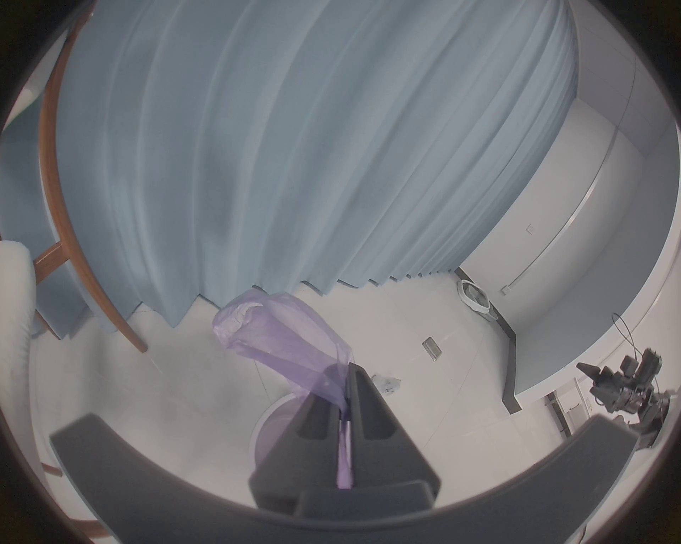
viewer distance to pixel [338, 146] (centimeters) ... 33.0
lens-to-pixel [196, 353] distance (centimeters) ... 41.3
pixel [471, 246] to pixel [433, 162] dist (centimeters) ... 140.2
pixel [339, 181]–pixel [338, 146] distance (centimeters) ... 7.4
